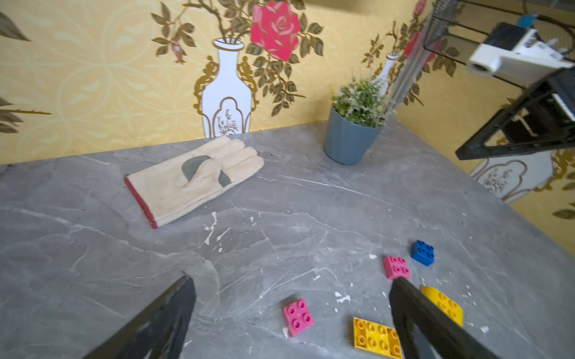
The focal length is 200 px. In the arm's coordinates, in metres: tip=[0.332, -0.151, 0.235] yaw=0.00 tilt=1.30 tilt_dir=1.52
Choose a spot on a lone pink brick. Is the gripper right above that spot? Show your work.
Lone pink brick: at (298, 316)
Going straight down, the gripper lands: below the picture
Offset right in the picture ~ 0.050 m
Offset up in the picture ~ 0.040 m
Picture right, in the arm's axes = (cos(yaw), sin(yaw)) = (cos(0.00), sin(0.00)) = (1.000, 0.000)
Picture up, in the arm's axes = (-sin(yaw), cos(yaw)) = (0.000, 1.000)
Move = offset right * picture right + offset up * picture up = 0.050 * (1.000, 0.000) + 0.040 * (0.000, 1.000) = (0.050, 0.040) m
New position = tip + move = (0.332, -0.151) + (0.050, 0.040) = (0.382, -0.111) m
Distance to move = sqrt(0.050**2 + 0.040**2) = 0.064 m
Lined up (within 0.02 m)? 0.064 >= 0.02, so no
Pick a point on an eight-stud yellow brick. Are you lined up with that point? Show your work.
Eight-stud yellow brick: at (374, 337)
Going straight down, the gripper lands: below the picture
Offset right in the picture ~ 0.155 m
Offset up in the picture ~ 0.023 m
Picture right, in the arm's axes = (cos(yaw), sin(yaw)) = (cos(0.00), sin(0.00)) = (1.000, 0.000)
Picture up, in the arm's axes = (-sin(yaw), cos(yaw)) = (0.000, 1.000)
Move = offset right * picture right + offset up * picture up = 0.155 * (1.000, 0.000) + 0.023 * (0.000, 1.000) = (0.155, 0.023) m
New position = tip + move = (0.332, -0.151) + (0.155, 0.023) = (0.487, -0.128) m
Distance to move = sqrt(0.155**2 + 0.023**2) = 0.157 m
Lined up (within 0.02 m)? 0.157 >= 0.02, so no
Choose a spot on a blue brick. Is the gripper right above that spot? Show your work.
Blue brick: at (422, 252)
Going straight down, the gripper lands: below the picture
Offset right in the picture ~ 0.286 m
Offset up in the picture ~ 0.143 m
Picture right, in the arm's axes = (cos(yaw), sin(yaw)) = (cos(0.00), sin(0.00)) = (1.000, 0.000)
Picture up, in the arm's axes = (-sin(yaw), cos(yaw)) = (0.000, 1.000)
Move = offset right * picture right + offset up * picture up = 0.286 * (1.000, 0.000) + 0.143 * (0.000, 1.000) = (0.286, 0.143) m
New position = tip + move = (0.332, -0.151) + (0.286, 0.143) = (0.618, -0.008) m
Distance to move = sqrt(0.286**2 + 0.143**2) = 0.320 m
Lined up (within 0.02 m)? 0.320 >= 0.02, so no
